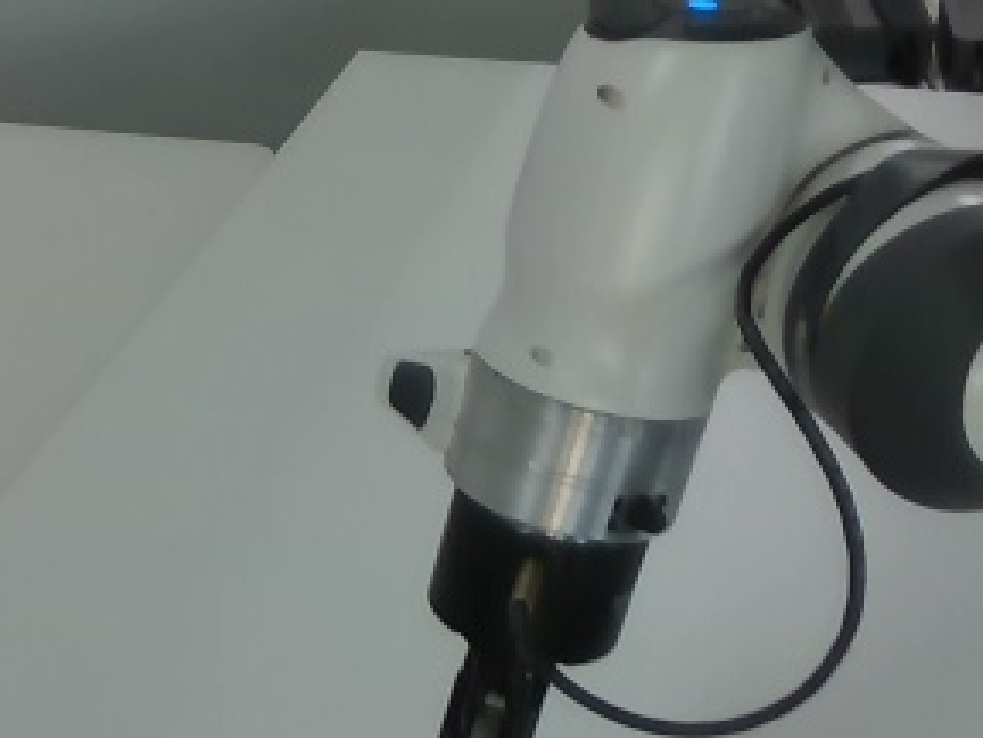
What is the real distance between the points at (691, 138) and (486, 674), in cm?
20.6
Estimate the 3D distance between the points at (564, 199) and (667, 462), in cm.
10.0
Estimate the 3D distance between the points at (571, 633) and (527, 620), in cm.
1.8
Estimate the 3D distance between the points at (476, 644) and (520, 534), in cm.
4.3
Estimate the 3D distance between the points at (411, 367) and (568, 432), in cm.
9.3
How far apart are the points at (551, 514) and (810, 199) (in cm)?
13.6
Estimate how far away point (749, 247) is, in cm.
68.9
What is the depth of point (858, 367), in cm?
66.0
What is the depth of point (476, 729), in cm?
75.7
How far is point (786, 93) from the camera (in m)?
0.67
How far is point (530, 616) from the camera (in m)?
0.75
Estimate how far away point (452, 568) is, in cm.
76.2
